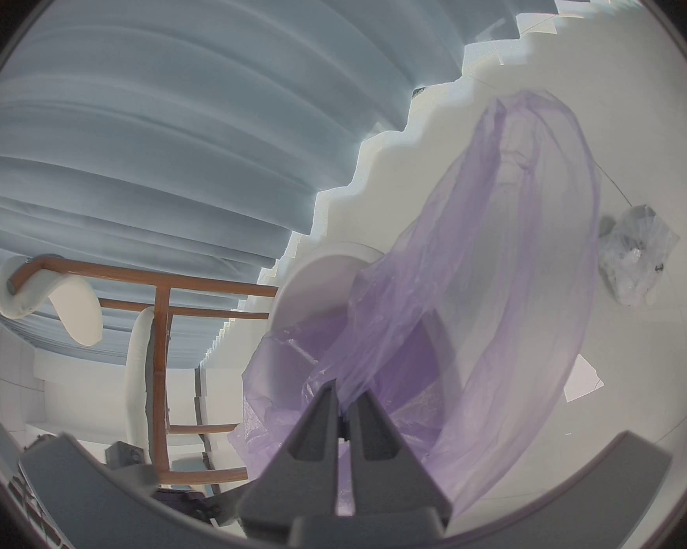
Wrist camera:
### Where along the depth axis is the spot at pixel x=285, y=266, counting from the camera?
75.2 centimetres

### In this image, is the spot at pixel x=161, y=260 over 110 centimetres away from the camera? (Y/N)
N

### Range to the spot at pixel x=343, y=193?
55.2 centimetres

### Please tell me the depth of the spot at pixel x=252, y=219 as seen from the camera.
59.7 centimetres

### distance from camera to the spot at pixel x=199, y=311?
58.2 centimetres

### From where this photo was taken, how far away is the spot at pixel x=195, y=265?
63.3 centimetres

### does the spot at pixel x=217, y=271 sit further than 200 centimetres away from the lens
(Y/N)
N

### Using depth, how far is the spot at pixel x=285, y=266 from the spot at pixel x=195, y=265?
33.4 centimetres

